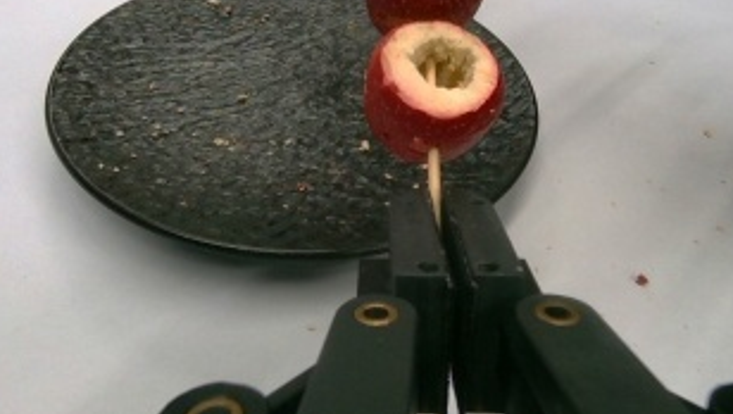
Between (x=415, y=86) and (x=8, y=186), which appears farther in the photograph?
(x=8, y=186)

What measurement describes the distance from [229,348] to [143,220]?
0.049 meters

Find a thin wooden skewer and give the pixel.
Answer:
[431,179]

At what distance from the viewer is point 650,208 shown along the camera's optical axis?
0.224 meters

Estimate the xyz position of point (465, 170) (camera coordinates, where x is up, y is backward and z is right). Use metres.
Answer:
(0.015, -0.207, 0.040)

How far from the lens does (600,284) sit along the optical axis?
7.61 inches

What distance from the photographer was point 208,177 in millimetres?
196

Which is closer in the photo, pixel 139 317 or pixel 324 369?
pixel 324 369

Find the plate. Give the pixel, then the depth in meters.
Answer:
[236,96], 0.234 meters

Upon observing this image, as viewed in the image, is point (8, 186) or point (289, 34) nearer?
point (8, 186)

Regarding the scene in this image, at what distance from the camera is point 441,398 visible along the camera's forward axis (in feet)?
0.256

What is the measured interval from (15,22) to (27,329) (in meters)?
0.197

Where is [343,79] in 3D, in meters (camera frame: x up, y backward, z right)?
(0.062, -0.251, -0.011)

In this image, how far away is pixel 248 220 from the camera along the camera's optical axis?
6.96 inches

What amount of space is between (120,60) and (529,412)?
22.9cm

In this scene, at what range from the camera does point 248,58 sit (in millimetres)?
255

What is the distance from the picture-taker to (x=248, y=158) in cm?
20.8

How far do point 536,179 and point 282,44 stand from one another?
14.5cm

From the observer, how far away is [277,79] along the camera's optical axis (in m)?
0.247
